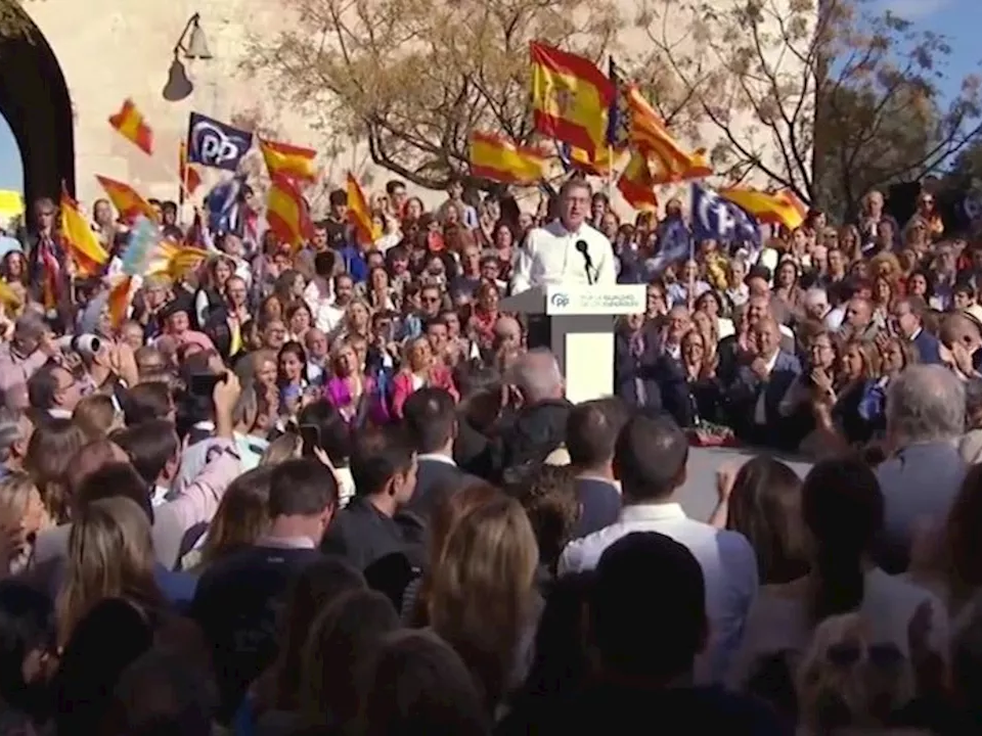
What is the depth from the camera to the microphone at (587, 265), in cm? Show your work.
Edges: (579, 239), (593, 283)
Actual size across the view ≈ 33.3 cm
Size in pixels = √((593 − 579)² + (283 − 239)²) = 46 px
Focal length ≈ 1610 px
Distance = focal length × actual size ÷ size in pixels = 1610 × 33.3 ÷ 46 = 1165.5 cm
